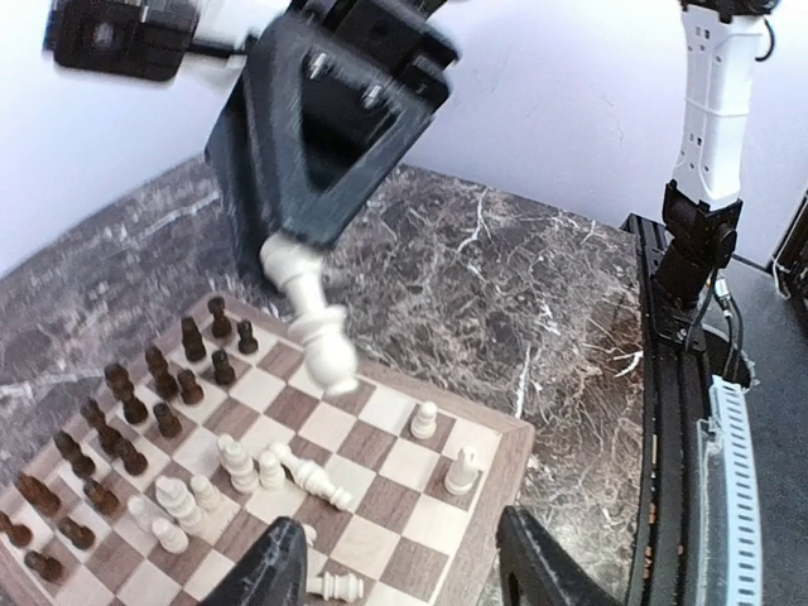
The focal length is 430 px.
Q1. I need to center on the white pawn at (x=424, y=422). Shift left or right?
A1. Right

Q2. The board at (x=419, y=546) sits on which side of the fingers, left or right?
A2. Right

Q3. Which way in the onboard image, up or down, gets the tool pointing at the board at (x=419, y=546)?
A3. Down

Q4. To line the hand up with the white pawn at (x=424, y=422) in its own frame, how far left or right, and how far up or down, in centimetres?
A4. Right 2 centimeters and down 9 centimeters

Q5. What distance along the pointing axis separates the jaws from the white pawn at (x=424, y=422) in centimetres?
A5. 15 centimeters

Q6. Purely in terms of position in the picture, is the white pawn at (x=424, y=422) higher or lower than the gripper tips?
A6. Higher

